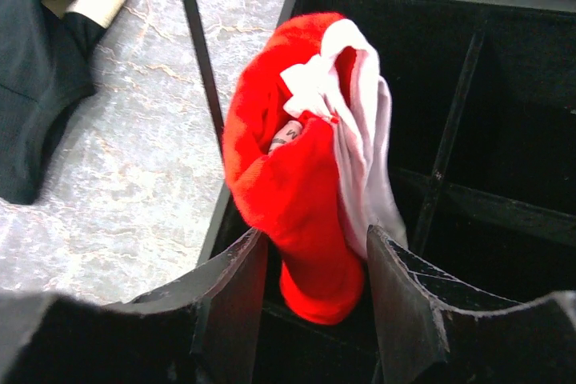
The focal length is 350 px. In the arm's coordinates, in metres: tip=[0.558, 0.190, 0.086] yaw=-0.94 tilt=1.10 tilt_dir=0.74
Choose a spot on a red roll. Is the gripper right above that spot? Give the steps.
Red roll: pixel (303, 176)
Where the gripper would land: (317, 232)
Gap right in the picture ≈ 0.005 m (measured in the arm's xy plane; from this camera angle, the point appears left of the landing spot)
Gap up in the picture ≈ 0.015 m
Picture right, in the arm's axes = (cos(yaw), sin(yaw)) = (cos(-0.94), sin(-0.94)) = (0.590, -0.808)
Picture up, in the arm's axes = (-sin(yaw), cos(yaw)) = (0.808, 0.590)
Move = gap right × picture right + gap up × picture up = 0.005 × (0.590, -0.808) + 0.015 × (0.808, 0.590) = (0.015, 0.005) m
Goal = tip + move = (0.558, 0.190) + (0.015, 0.005) = (0.573, 0.195) m
Length of the move = √(0.015² + 0.005²) = 0.016 m
Lined up (within 0.02 m)? 0.016 < 0.02, so yes
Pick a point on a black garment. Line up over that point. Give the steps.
Black garment: pixel (23, 96)
Where the gripper would land: (317, 232)
Gap right in the picture ≈ -0.235 m
Gap up in the picture ≈ 0.110 m
Picture right, in the arm's axes = (cos(yaw), sin(yaw)) = (cos(-0.94), sin(-0.94)) = (0.590, -0.808)
Picture up, in the arm's axes = (-sin(yaw), cos(yaw)) = (0.808, 0.590)
Move = gap right × picture right + gap up × picture up = -0.235 × (0.590, -0.808) + 0.110 × (0.808, 0.590) = (-0.050, 0.255) m
Goal = tip + move = (0.558, 0.190) + (-0.050, 0.255) = (0.508, 0.445) m
Length of the move = √((-0.050)² + 0.255²) = 0.260 m
Already lined up (within 0.02 m)? 0.260 ≥ 0.02, so no
